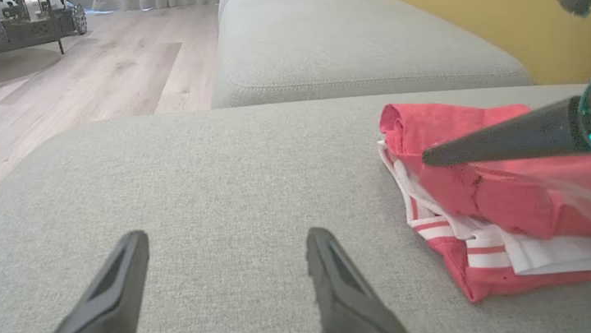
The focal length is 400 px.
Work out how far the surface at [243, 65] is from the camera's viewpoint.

From where the picture was taken, the surface at [243, 65] is about 77.0 cm away.

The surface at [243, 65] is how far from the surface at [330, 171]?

The Euclidean distance from the surface at [330, 171] to the surface at [243, 65] measures 47.9 cm.

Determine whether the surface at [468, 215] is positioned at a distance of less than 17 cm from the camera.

no

